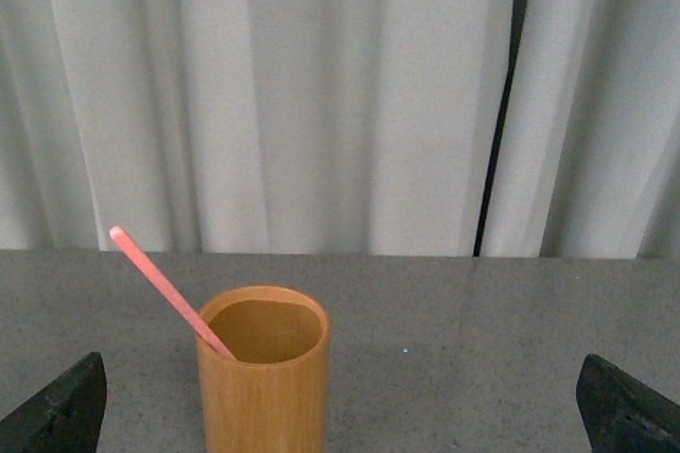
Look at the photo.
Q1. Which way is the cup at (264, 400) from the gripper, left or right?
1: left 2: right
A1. 1: left

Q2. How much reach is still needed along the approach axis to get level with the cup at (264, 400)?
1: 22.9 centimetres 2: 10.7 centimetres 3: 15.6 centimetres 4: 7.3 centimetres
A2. 3: 15.6 centimetres

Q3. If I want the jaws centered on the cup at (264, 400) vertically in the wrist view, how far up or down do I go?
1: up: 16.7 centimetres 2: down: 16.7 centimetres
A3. 2: down: 16.7 centimetres

